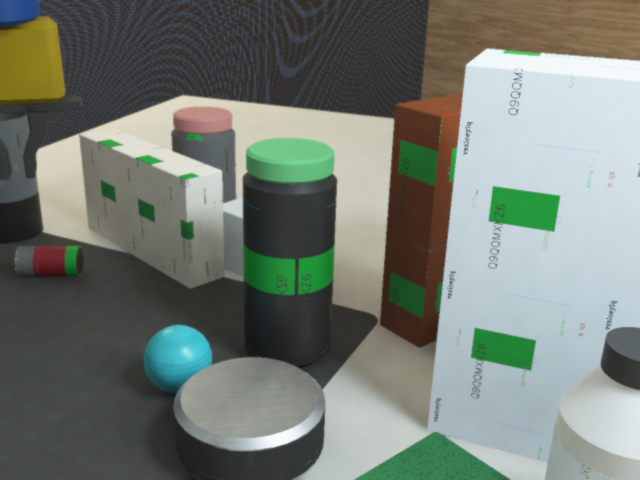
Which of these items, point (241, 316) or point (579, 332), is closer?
point (579, 332)

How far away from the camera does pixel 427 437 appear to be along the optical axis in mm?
387

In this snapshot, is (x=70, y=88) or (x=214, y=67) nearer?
(x=70, y=88)

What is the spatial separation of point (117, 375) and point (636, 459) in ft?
1.06

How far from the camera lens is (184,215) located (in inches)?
22.77

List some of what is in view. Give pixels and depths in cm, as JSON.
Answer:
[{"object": "ball", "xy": [176, 357], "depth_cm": 44.4}, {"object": "battery", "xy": [49, 261], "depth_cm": 60.1}]

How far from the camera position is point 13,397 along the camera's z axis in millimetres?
458

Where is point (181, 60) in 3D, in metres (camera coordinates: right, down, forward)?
(-0.691, -0.896, 3.631)

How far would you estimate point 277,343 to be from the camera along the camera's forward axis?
48.2 centimetres

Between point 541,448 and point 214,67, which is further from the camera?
point 214,67

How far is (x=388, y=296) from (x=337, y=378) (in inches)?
3.24

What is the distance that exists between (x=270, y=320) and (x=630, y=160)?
24.1 cm

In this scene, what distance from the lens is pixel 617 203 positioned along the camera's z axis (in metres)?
0.35

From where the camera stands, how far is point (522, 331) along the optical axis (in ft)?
1.29

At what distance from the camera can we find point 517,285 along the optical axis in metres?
0.39

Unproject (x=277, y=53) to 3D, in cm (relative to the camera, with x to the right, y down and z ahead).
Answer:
(-23.0, -101.1, 394.4)

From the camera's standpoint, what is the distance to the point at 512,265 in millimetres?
382

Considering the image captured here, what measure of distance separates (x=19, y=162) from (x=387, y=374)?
39.2 cm
